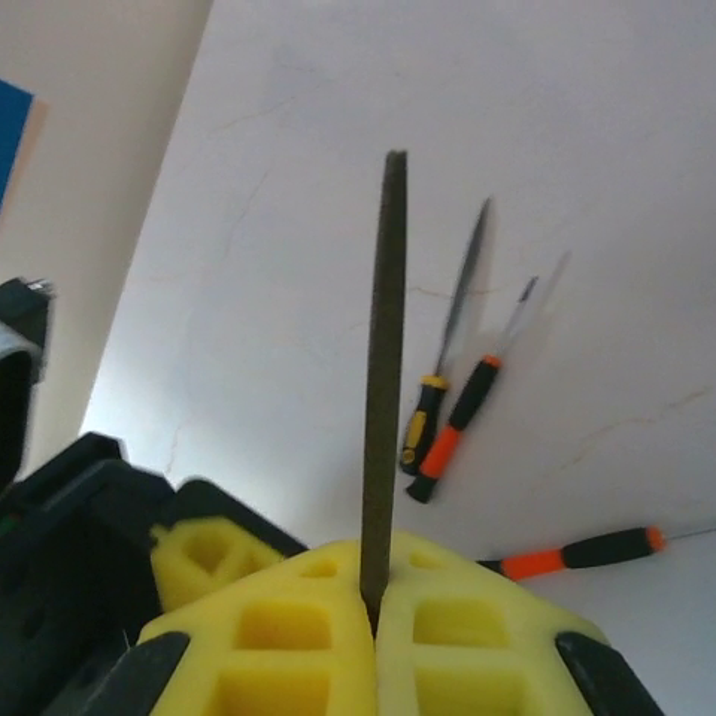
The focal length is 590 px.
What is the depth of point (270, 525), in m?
0.14
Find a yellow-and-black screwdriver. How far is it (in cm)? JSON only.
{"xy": [421, 425], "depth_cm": 34.9}
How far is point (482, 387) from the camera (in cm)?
33.1
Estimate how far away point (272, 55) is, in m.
0.55
